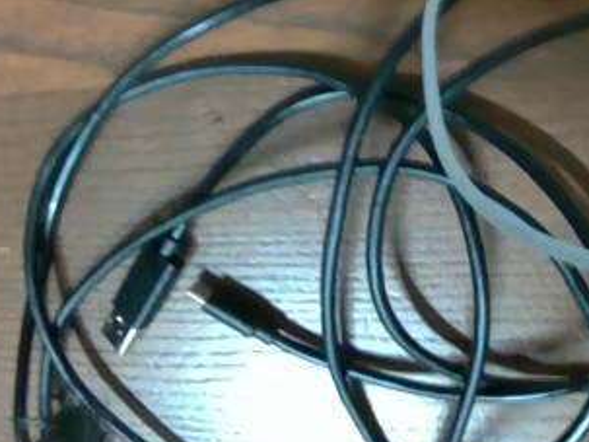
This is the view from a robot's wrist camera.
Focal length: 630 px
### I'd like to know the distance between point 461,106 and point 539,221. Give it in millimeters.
Close to 42 millimeters.

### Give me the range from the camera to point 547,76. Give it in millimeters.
It's roughly 177 millimeters from the lens.

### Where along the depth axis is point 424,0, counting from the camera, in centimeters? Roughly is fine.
The depth is 18 centimeters.

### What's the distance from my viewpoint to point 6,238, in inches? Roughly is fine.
9 inches or so.

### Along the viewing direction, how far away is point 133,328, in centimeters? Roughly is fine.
I'd say 21 centimeters.

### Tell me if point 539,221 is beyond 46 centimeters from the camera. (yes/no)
No

